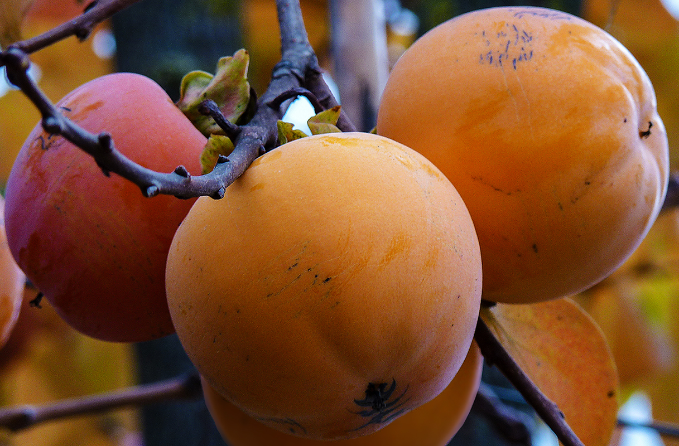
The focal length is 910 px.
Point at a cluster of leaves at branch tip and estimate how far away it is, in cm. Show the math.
Pixel: (225, 98)
Edges: (203, 173), (237, 51)
Size in the image = √((237 − 203)² + (173 − 51)²) = 127 px
Physical size ≈ 3.5 cm
Depth = focal length × physical size ÷ size in the image = 910 × 3.5 ÷ 127 = 25.1 cm
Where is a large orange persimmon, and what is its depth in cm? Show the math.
Pixel: (328, 284)
Edges: (184, 347), (470, 222)
Size in the image = √((470 − 184)² + (347 − 222)²) = 312 px
Physical size ≈ 6.8 cm
Depth = focal length × physical size ÷ size in the image = 910 × 6.8 ÷ 312 = 19.8 cm
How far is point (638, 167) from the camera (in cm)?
22.6
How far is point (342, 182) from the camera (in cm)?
19.9
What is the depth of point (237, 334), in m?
0.198
